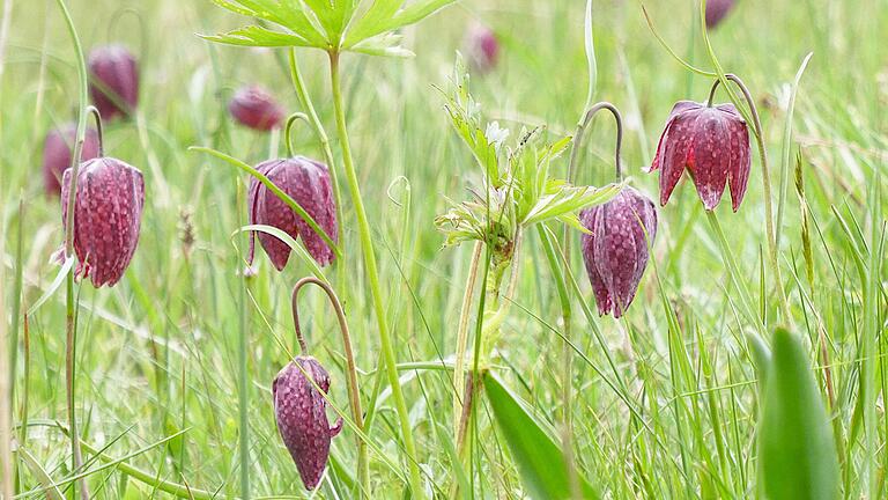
the dark purple flower at (618,248) - width (millimetres) = 20
longest extent of the dark purple flower at (618,248) (millimetres) = 39
breadth of the nodding flower head at (304,417) (millimetres) = 19
the dark purple flower at (618,248) distance from lens (millimetres) = 566
required jaw opening for the clump of leaves at (511,179) (millimetres) = 53
